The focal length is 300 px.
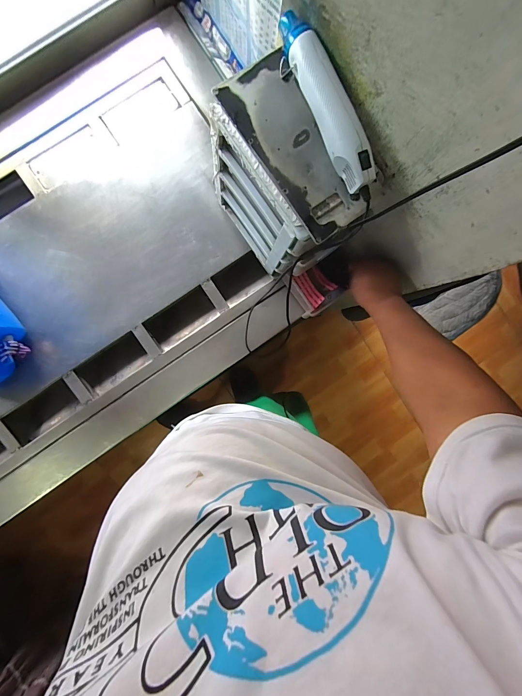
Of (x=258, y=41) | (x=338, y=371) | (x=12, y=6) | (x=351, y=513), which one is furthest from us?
(x=338, y=371)

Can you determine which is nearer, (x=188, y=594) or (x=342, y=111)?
(x=188, y=594)

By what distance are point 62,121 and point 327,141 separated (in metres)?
0.544

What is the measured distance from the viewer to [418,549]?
0.566 feet

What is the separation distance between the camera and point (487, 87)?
26.1cm

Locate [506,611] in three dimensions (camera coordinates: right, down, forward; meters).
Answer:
(0.108, 0.116, 0.133)

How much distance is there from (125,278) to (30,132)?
0.325 metres

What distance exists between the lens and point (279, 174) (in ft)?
1.297

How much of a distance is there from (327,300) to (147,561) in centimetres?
51.1

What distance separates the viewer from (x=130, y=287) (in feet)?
2.032

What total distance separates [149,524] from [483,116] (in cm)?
47.6

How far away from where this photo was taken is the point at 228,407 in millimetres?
525

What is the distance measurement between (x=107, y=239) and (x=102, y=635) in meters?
0.613

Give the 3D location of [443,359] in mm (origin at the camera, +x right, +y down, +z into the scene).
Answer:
(207, 13, 343)

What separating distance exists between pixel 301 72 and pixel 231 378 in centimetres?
96.8

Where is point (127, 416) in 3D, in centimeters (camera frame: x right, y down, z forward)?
(-28.1, 14.5, 63.4)

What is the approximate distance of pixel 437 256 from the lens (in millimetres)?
429

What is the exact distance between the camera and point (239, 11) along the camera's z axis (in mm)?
514

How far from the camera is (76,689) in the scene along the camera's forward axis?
191 mm

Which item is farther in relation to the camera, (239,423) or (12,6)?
(12,6)

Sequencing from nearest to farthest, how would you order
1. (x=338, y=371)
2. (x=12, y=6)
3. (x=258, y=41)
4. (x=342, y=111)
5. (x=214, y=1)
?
(x=342, y=111), (x=258, y=41), (x=214, y=1), (x=12, y=6), (x=338, y=371)

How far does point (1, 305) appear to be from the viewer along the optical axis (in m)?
0.560
